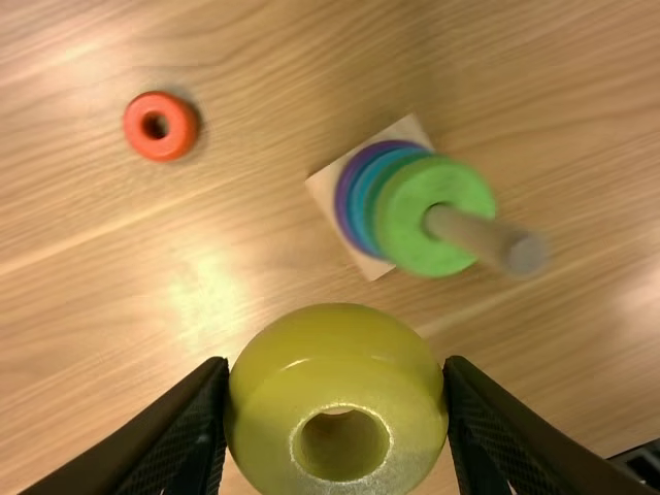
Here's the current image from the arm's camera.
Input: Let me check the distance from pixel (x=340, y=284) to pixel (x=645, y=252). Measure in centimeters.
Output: approx. 24.7 cm
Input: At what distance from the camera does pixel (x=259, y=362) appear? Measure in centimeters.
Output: approx. 7.8 cm
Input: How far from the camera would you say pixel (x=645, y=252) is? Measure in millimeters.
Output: approx. 320 mm
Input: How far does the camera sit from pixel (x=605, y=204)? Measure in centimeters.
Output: approx. 30.8 cm
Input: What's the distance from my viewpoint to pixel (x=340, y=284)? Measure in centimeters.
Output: approx. 30.2 cm
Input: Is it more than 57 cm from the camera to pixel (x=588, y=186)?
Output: nope
